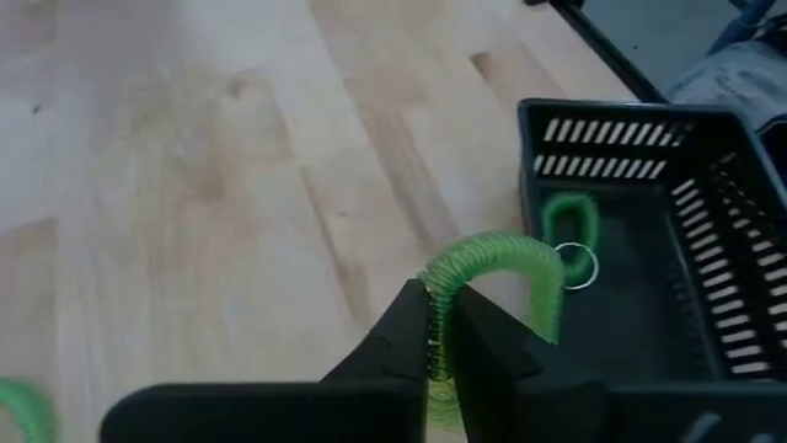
How far are the gripper fingertips from the black basket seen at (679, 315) (centimetres)?

15.8

